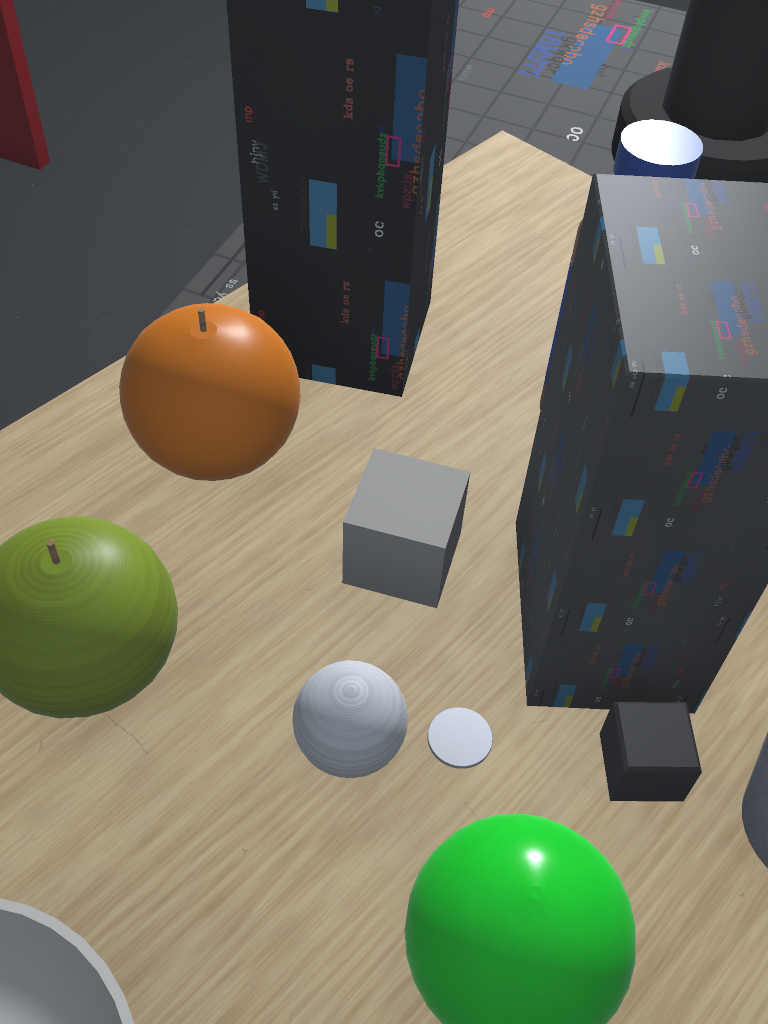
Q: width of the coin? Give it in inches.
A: About 0.9 in.
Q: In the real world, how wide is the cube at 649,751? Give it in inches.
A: About 1.3 in.
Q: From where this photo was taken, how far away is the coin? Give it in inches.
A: About 14.9 in.
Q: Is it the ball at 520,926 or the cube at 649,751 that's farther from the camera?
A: The cube.
